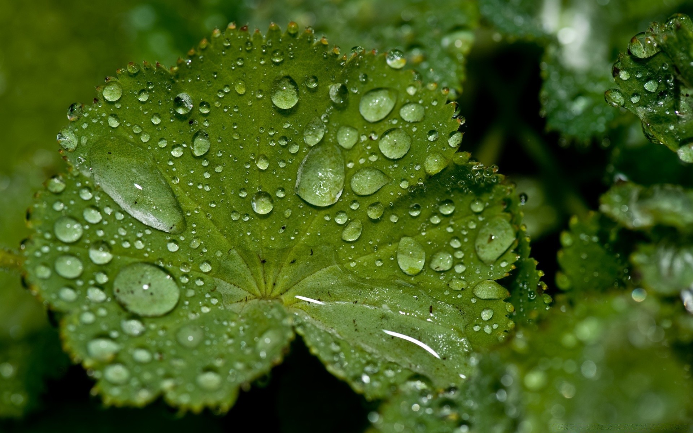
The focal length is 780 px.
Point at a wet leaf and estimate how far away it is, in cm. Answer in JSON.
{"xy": [271, 224], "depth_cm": 9.3}
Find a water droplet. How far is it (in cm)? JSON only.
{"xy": [136, 185], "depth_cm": 9.0}
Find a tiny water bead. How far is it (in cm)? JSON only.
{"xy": [145, 289], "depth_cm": 8.6}
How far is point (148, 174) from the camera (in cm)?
9.1
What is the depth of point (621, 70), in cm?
9.3
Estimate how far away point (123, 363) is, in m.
0.080
